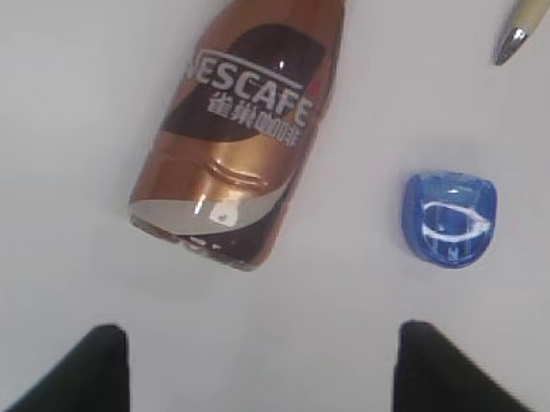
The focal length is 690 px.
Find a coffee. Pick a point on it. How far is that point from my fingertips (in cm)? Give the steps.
Where the fingertips would meet: pixel (262, 373), depth ≈ 12.0 cm
Coffee: pixel (256, 108), depth ≈ 24.3 cm
Forward = object depth - fingertip depth = 24.3 - 12.0 = 12.3 cm
Right of the fingertips ≈ 0.0 cm
Down from the fingertips ≈ -6.0 cm
Straight-line distance = sqrt(forward^2 + right^2 + down^2) = sqrt(12.3^2 + 0.0^2 + (-6.0)^2) = 13.7 cm
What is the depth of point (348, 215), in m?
0.306
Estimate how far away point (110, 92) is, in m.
0.294
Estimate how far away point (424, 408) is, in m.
0.101
